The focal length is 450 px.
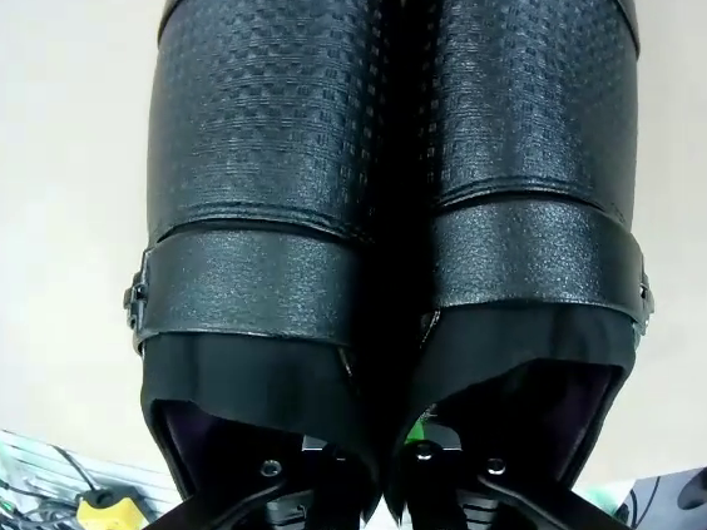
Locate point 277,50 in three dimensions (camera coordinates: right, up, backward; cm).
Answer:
(-1.7, 4.7, -9.1)

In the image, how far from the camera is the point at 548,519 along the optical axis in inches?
3.12

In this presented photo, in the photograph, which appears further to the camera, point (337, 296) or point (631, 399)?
point (631, 399)

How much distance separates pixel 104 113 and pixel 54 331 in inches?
5.05

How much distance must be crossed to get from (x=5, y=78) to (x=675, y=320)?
354mm

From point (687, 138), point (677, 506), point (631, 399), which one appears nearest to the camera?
point (687, 138)

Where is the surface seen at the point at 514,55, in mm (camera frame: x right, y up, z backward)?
(36, 47, -90)

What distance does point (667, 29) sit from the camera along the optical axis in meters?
0.138

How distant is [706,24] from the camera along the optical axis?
0.436 feet

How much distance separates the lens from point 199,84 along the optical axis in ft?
0.316

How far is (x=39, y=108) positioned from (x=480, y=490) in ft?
0.743

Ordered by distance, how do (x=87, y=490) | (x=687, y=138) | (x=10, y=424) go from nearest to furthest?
(x=687, y=138)
(x=10, y=424)
(x=87, y=490)

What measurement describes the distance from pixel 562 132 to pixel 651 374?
0.185m

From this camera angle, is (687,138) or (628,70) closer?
(628,70)

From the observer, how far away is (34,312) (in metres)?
0.212

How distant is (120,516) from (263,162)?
0.532 meters

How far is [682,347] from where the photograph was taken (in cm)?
19.7

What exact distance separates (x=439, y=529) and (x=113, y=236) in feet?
0.598

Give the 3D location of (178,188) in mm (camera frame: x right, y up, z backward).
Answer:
(-40, 18, -99)

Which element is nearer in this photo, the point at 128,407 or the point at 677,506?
the point at 128,407

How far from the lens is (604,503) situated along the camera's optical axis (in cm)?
40.3

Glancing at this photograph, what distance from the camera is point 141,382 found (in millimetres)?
224

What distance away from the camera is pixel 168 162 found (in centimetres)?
10.1
